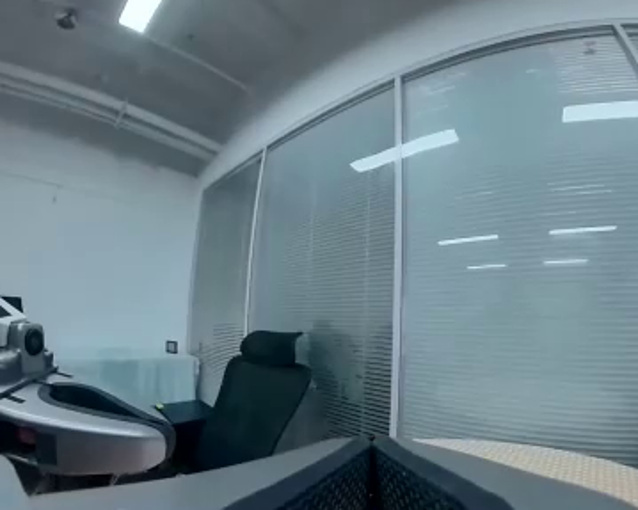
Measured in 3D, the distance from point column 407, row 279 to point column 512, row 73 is 39.1in.
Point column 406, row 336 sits 37.4in from the camera.
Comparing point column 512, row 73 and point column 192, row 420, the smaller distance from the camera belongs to point column 512, row 73.
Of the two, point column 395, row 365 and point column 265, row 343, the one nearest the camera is point column 395, row 365.
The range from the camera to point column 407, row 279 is 39.4in.
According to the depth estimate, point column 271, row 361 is 43.8in from the camera.
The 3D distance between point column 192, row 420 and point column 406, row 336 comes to 52.5in.
